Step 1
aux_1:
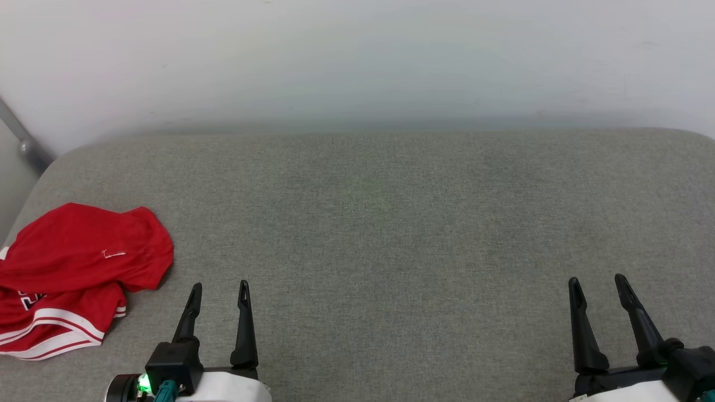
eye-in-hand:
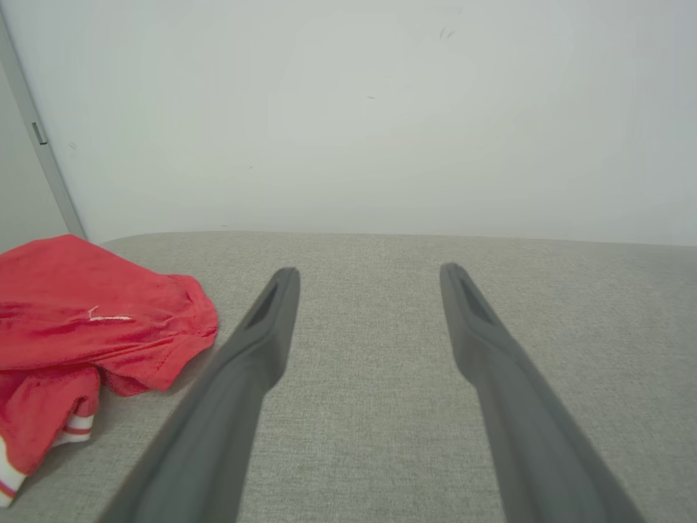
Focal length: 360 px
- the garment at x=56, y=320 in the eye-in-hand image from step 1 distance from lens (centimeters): 25.8
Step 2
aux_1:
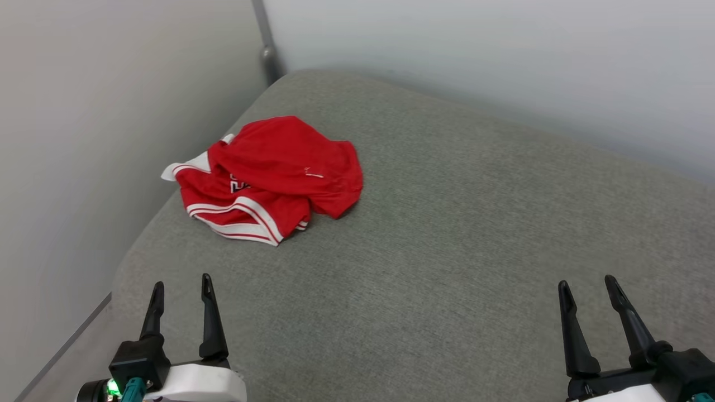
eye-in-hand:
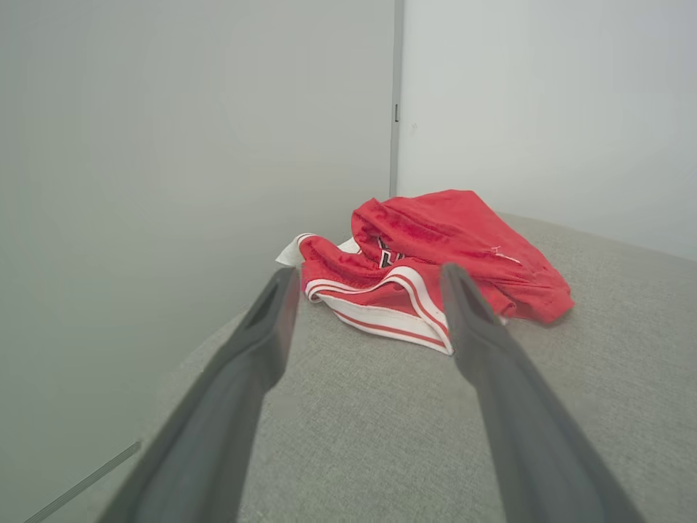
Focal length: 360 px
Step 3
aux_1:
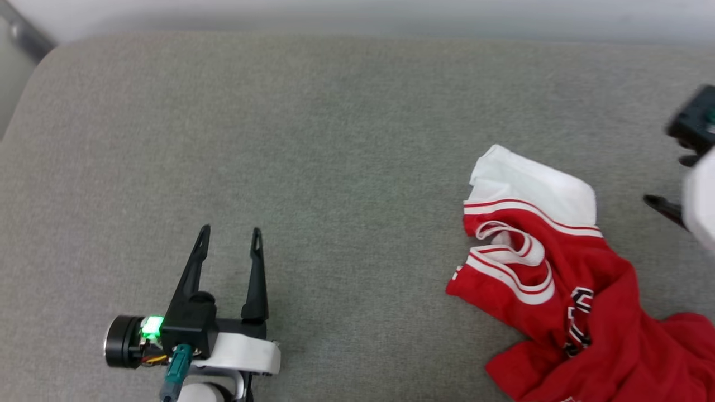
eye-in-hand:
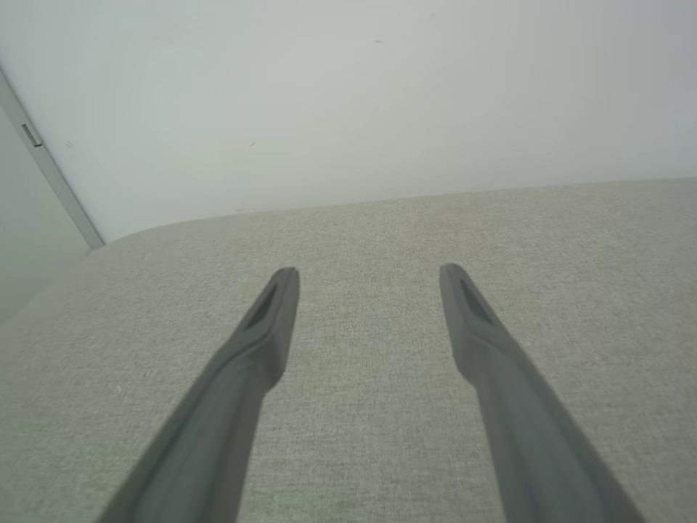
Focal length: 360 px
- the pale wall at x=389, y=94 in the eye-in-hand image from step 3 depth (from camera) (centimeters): 50.9
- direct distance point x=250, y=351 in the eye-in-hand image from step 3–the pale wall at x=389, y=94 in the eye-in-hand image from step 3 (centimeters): 51.2
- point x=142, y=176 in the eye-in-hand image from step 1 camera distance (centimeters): 66.0
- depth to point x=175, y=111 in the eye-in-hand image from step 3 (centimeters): 55.8
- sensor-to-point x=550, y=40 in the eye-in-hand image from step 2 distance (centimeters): 54.6
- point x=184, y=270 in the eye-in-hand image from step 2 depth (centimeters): 50.5
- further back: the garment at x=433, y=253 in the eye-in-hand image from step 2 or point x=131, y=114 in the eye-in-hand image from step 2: point x=131, y=114 in the eye-in-hand image from step 2
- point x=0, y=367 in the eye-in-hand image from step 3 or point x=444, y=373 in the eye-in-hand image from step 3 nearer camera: point x=444, y=373 in the eye-in-hand image from step 3
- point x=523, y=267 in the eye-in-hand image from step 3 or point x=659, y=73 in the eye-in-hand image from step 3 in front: point x=523, y=267 in the eye-in-hand image from step 3
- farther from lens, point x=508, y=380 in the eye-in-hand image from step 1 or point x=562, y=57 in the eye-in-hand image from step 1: point x=562, y=57 in the eye-in-hand image from step 1
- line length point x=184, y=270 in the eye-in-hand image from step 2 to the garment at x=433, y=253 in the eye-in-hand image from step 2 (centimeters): 35.2
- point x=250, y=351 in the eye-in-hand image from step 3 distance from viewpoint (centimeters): 7.8
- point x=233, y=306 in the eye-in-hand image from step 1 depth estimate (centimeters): 33.6
